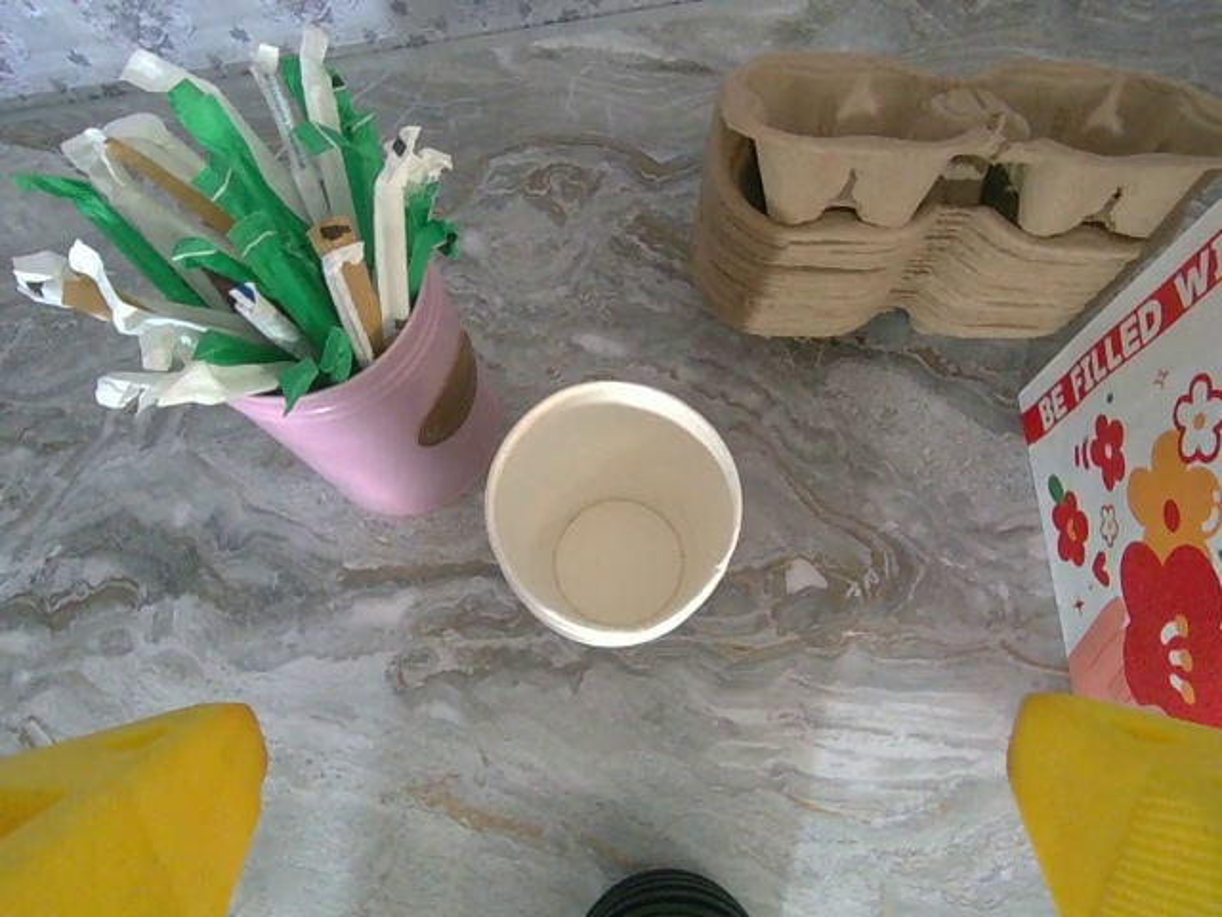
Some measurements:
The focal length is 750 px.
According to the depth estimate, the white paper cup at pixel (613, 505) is 36 cm from the camera.
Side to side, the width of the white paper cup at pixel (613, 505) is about 9 cm.
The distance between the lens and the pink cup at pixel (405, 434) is 33 cm.
